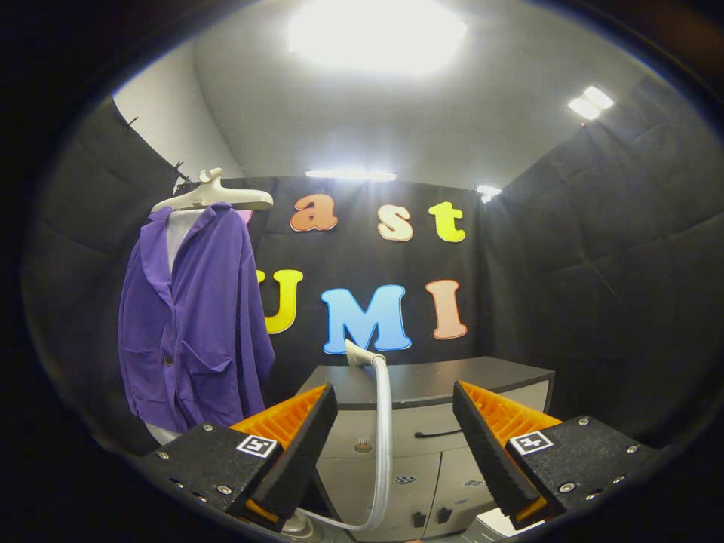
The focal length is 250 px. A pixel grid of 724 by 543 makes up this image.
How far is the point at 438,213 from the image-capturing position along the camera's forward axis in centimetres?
122.6

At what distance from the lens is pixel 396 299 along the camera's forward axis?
3.327 ft

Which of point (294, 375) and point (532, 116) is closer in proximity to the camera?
point (294, 375)

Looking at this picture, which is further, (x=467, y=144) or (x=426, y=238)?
(x=467, y=144)

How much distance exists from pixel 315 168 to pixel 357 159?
1.927ft

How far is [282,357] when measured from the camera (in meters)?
0.896

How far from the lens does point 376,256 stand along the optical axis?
1.099 meters

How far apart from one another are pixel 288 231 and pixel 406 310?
683 mm

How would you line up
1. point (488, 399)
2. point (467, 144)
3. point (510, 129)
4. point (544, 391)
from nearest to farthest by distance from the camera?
point (488, 399) → point (544, 391) → point (510, 129) → point (467, 144)

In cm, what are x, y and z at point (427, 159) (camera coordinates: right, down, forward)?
(76.9, -160.4, 269.5)

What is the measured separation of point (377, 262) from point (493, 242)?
0.582 m

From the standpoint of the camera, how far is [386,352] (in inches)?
36.24

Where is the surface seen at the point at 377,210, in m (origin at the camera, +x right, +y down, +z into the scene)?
(0.073, -0.357, 1.216)

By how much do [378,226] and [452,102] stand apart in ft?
6.366

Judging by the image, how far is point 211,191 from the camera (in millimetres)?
531

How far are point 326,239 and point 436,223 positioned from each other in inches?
21.88

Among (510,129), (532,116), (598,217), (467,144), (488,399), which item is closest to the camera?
(488,399)

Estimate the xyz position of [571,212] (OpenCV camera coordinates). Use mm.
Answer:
(718, -254, 612)

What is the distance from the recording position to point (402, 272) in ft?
3.509

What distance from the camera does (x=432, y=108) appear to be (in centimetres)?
190.5

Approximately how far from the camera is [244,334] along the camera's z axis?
0.416 m

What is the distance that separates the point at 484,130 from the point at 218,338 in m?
3.009

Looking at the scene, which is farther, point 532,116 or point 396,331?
point 532,116
